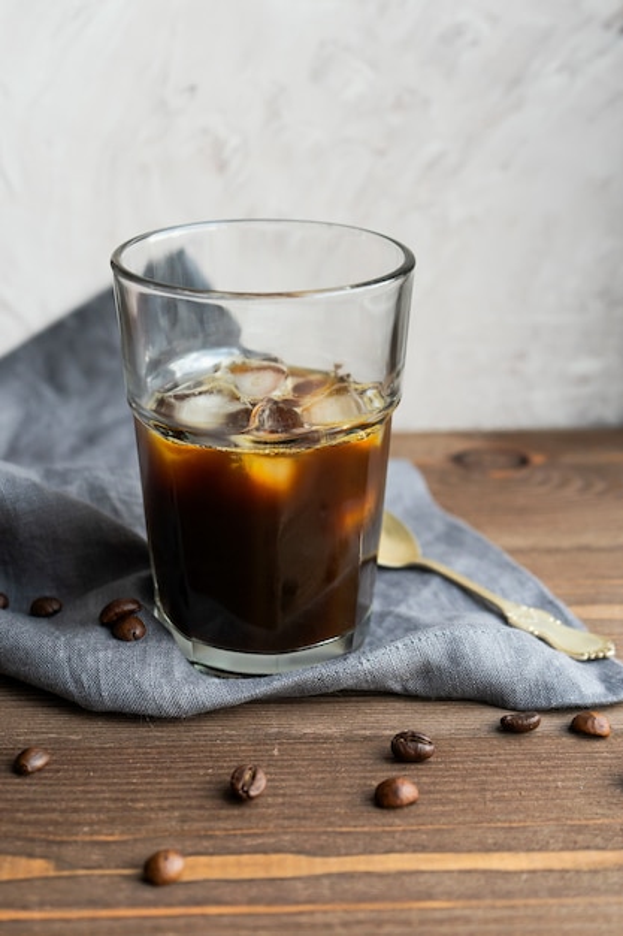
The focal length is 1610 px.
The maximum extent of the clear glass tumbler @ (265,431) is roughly 5.3 in.
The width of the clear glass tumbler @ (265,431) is 2.9 in.
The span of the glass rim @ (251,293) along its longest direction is 3.4 in.
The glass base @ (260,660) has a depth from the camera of 19.0 in.
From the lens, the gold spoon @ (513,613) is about 20.4 in away.
